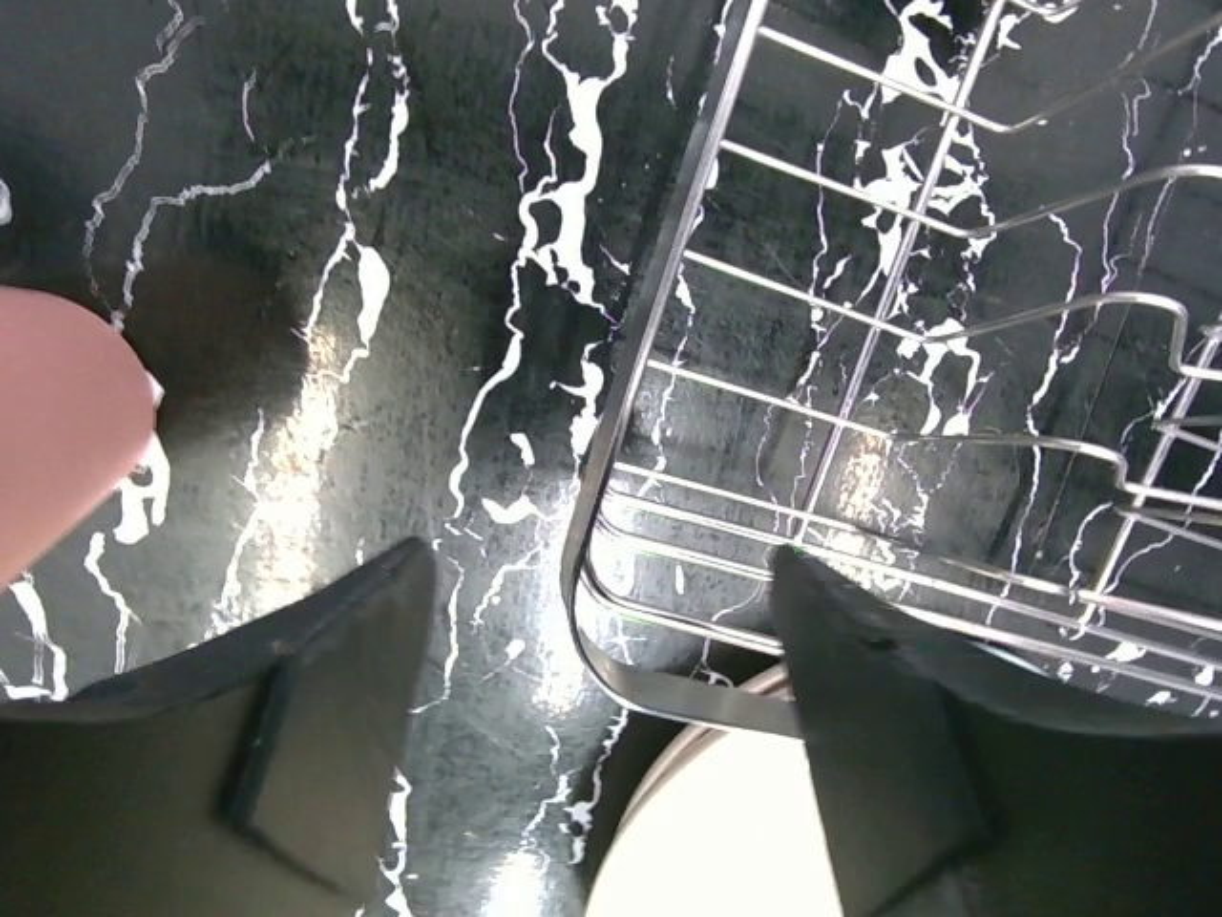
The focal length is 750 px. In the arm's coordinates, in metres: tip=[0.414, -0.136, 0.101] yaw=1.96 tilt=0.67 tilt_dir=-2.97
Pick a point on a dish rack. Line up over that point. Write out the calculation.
Dish rack: at (1041, 621)
Going straight down, the gripper lands at: (560, 465)
Gap right in the image ≈ 0.181 m
Gap up in the image ≈ -0.064 m
Image right, in the arm's axes = (cos(yaw), sin(yaw)) = (cos(1.96), sin(1.96)) = (-0.379, 0.925)
Image up, in the arm's axes = (-sin(yaw), cos(yaw)) = (-0.925, -0.379)
Move = gap right × image right + gap up × image up = 0.181 × (-0.379, 0.925) + (-0.064) × (-0.925, -0.379) = (-0.009, 0.192) m
Target = tip + move = (0.414, -0.136) + (-0.009, 0.192) = (0.405, 0.056) m
Distance to move = √((-0.009)² + 0.192²) = 0.192 m
Lined up before moving (within 0.02 m)? 0.192 ≥ 0.02, so no
